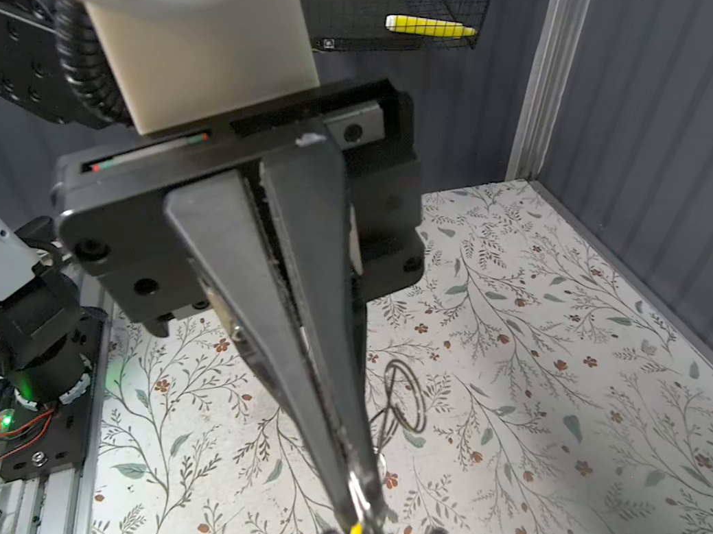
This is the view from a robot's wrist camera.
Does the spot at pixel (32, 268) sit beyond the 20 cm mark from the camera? yes
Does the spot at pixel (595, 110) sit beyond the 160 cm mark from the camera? no
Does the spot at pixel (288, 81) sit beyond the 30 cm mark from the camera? no
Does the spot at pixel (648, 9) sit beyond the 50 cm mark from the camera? yes
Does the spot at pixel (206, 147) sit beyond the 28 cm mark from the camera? no
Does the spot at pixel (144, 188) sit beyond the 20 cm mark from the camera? no
